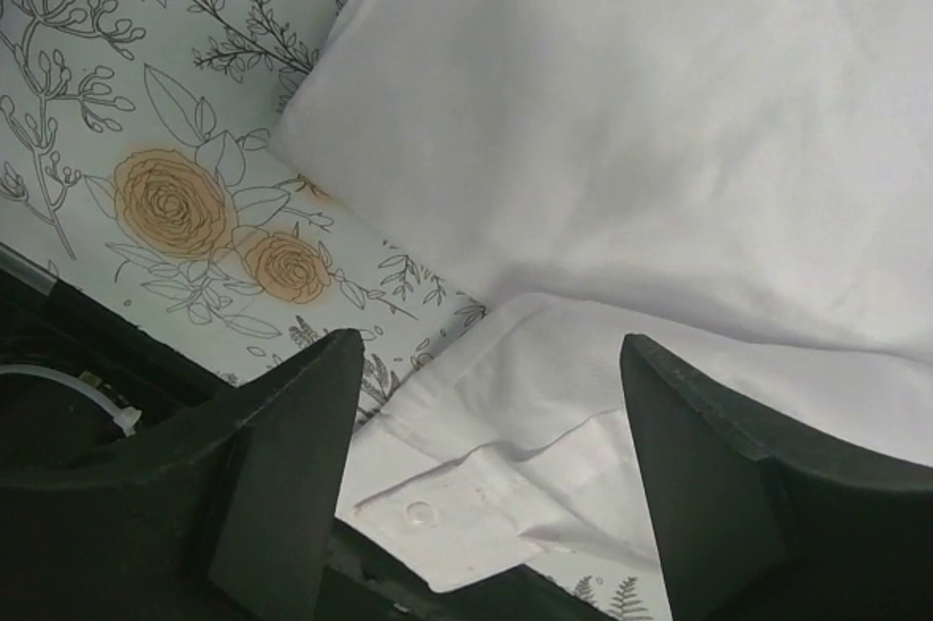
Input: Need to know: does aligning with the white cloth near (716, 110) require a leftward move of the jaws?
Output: no
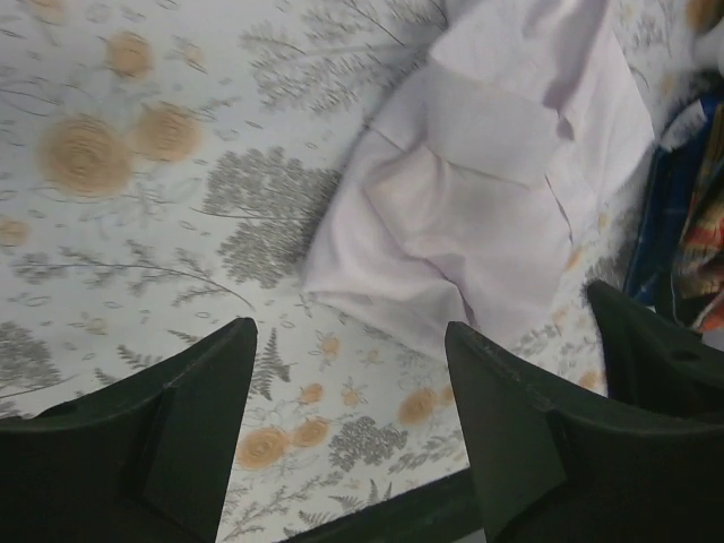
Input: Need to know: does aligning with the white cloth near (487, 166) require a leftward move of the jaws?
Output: no
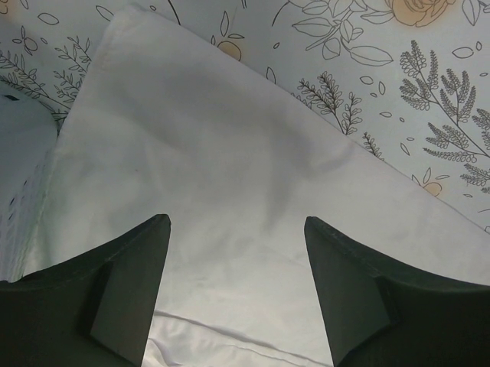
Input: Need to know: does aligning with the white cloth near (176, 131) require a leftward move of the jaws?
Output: yes
